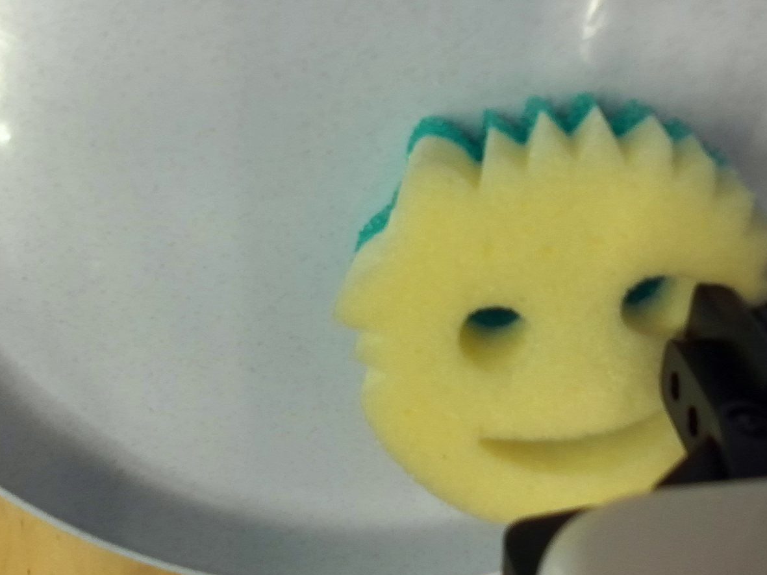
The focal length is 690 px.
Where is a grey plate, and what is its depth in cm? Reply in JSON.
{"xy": [163, 259], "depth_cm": 17.6}
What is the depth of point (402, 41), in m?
0.15
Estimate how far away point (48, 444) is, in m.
0.20
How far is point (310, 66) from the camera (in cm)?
15.4
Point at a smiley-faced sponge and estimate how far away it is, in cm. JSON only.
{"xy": [547, 377], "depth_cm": 15.8}
